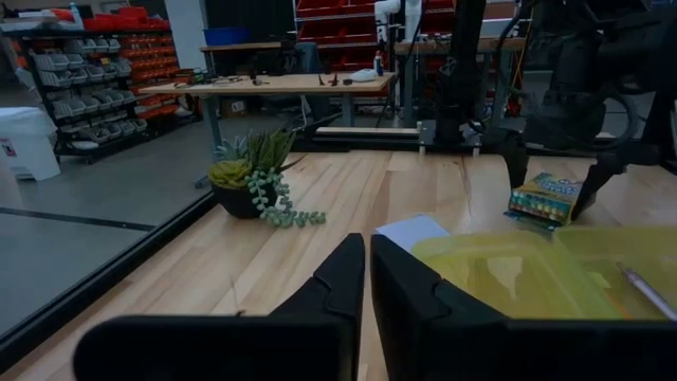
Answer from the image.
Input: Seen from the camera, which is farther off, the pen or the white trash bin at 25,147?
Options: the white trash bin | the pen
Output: the white trash bin
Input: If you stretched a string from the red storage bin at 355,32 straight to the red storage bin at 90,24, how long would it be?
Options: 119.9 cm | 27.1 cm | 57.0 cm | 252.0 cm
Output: 252.0 cm
